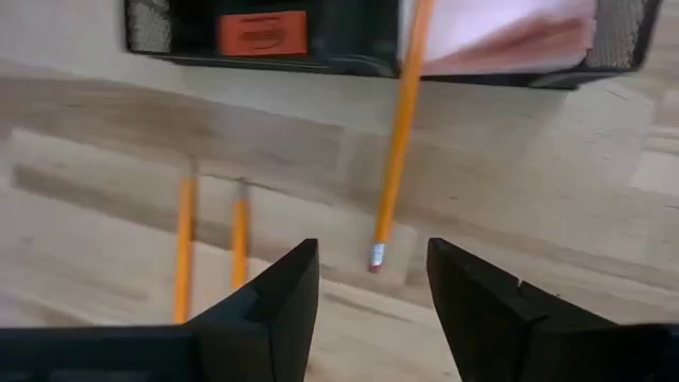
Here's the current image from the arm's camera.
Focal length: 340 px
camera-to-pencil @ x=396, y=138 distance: 17.7 centimeters
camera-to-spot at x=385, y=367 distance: 20.3 centimeters
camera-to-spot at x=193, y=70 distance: 19.4 centimeters
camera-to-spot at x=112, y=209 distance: 22.5 centimeters
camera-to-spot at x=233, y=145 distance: 19.7 centimeters
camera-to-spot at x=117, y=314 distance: 24.1 centimeters
